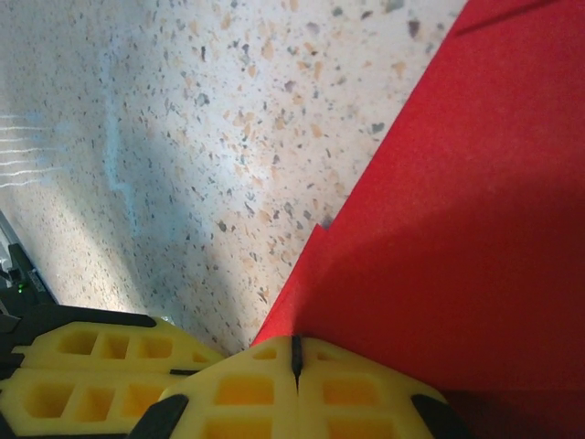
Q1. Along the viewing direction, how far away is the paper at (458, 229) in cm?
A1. I'd say 5.6 centimeters.

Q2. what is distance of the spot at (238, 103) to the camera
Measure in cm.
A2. Roughly 9.0 centimeters.

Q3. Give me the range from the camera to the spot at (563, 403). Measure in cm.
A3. Estimated at 5.3 centimeters.

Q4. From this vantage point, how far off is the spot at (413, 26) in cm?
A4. Somewhere near 5.6 centimeters.

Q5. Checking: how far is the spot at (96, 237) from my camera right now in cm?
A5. It's roughly 20.2 centimeters from the lens.

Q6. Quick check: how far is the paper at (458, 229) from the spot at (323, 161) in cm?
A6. I'd say 3.1 centimeters.

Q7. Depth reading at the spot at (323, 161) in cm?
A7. That's 7.6 centimeters.

